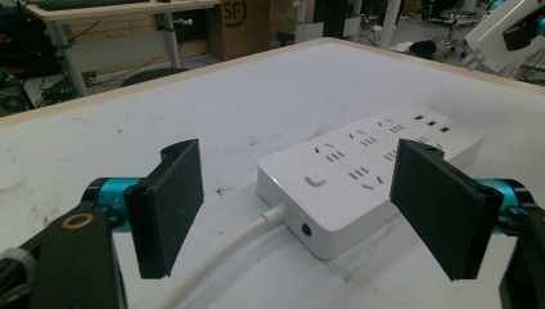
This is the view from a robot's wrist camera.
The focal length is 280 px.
what is distance between the power strip @ [366, 174] and the surface at [59, 133]
Answer:
approx. 31.9 cm
what is distance between the surface at [323, 281] and the surface at [225, 76]
Answer:
approx. 36.4 cm
what is distance between the surface at [207, 90] and the surface at [414, 249]
Answer:
approx. 32.8 cm
what is distance between the surface at [165, 187] and the surface at [310, 294]
Answer:
approx. 12.7 cm
